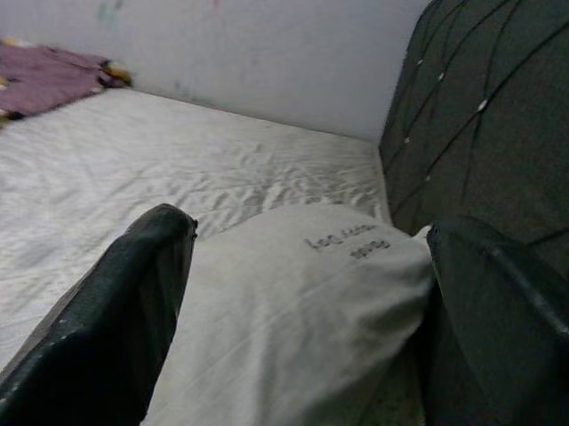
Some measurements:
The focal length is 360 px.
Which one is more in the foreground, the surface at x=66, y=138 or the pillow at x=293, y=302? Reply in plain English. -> The pillow at x=293, y=302, it seems.
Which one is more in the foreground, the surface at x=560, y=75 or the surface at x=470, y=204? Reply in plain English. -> The surface at x=560, y=75, it seems.
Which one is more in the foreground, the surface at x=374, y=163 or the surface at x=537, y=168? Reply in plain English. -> The surface at x=537, y=168, it seems.
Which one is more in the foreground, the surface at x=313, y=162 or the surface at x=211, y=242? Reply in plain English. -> The surface at x=211, y=242, it seems.
